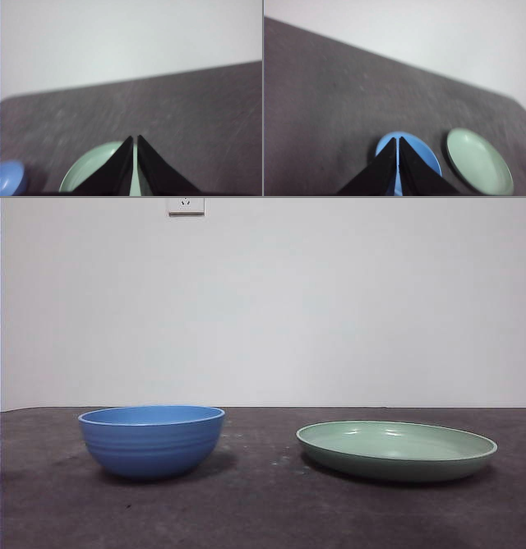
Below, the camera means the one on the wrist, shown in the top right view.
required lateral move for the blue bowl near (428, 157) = right
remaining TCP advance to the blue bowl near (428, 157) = 219 mm
